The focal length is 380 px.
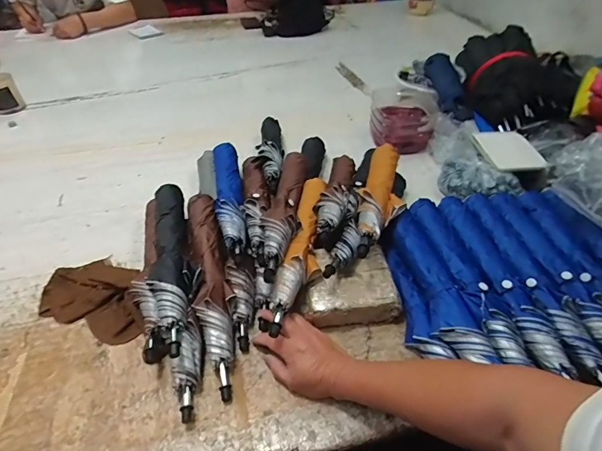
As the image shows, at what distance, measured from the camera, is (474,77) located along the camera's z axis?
101.4cm

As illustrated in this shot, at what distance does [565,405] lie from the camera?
28.2cm

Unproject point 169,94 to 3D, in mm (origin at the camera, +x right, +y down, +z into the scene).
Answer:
(-412, -410, 1203)

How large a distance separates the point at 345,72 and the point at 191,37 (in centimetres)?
75.5

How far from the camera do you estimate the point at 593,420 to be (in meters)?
0.237

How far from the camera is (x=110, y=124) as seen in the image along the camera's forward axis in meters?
1.100

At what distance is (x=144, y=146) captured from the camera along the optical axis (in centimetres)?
99.6

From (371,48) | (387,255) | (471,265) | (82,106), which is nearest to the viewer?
(471,265)

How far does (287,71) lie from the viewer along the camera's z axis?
1400 millimetres

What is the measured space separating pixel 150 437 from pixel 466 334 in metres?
0.411

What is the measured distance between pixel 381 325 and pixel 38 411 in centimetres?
47.2

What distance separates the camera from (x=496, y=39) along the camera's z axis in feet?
3.283

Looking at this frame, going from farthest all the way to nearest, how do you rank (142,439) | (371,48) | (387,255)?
(371,48) → (387,255) → (142,439)

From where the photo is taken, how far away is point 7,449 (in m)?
0.465

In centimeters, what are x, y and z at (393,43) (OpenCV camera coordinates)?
(35.8, -70.1, 144.9)

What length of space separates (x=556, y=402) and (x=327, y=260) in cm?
35.2

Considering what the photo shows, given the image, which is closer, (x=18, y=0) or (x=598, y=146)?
(x=598, y=146)

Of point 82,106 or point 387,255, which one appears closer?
point 387,255

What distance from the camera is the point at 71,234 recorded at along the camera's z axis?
2.487 feet

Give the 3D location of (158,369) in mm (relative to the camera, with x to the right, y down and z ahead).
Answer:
(-196, 199, 530)

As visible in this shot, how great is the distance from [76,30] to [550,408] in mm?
2199

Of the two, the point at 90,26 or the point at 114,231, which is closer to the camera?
the point at 114,231

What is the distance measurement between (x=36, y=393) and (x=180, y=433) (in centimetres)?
21.2
